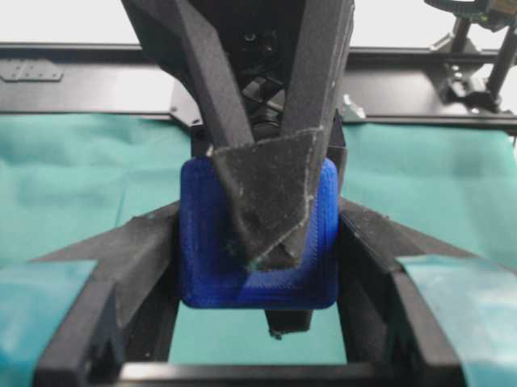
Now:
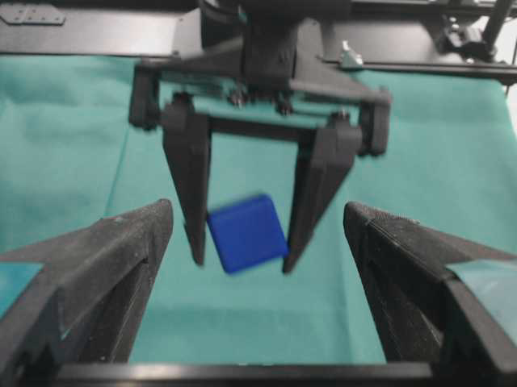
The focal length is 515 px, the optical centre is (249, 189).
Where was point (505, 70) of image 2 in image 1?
[511, 121]
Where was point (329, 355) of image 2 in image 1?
out of view
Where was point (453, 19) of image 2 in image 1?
[456, 68]
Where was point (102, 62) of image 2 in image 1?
[99, 120]
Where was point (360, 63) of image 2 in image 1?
[362, 116]
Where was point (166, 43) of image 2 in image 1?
[165, 100]
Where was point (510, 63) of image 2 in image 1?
[515, 113]
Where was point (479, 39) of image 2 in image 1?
[483, 89]
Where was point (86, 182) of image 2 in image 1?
hidden
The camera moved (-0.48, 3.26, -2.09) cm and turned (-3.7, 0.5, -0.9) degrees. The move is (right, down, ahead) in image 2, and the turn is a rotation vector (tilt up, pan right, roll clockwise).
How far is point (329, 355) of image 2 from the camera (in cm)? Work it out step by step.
In image 1: out of view, so can't triangulate
Depth by eye: about 43.4 cm
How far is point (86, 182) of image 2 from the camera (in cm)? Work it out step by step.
In image 1: hidden, so can't triangulate
Depth by eye: about 54.7 cm
